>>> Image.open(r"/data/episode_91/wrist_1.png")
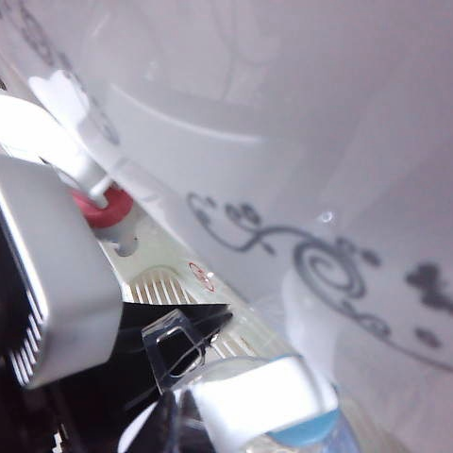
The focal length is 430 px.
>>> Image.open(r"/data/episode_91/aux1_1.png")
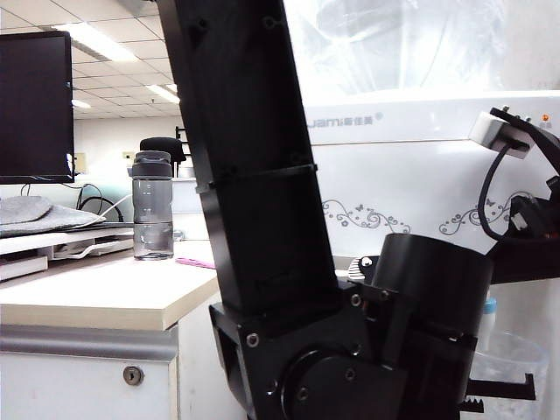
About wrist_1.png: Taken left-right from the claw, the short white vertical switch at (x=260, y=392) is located 2.0 cm to the right.
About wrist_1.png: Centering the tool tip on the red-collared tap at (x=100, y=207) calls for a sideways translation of 3.8 cm to the left.
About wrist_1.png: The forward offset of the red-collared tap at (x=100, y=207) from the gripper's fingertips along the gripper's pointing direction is 8.5 cm.
